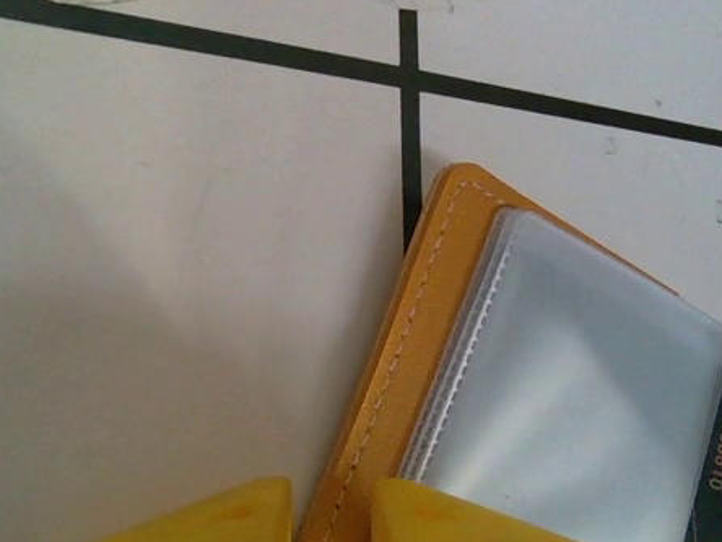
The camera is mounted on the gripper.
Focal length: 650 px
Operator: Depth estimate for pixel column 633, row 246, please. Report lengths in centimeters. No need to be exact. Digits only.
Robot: 13
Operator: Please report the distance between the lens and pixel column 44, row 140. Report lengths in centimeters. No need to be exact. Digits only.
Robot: 9
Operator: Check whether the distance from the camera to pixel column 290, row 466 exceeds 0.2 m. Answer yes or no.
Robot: No
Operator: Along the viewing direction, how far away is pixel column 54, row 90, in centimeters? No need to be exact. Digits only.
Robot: 9
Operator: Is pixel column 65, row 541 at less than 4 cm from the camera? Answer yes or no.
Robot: No
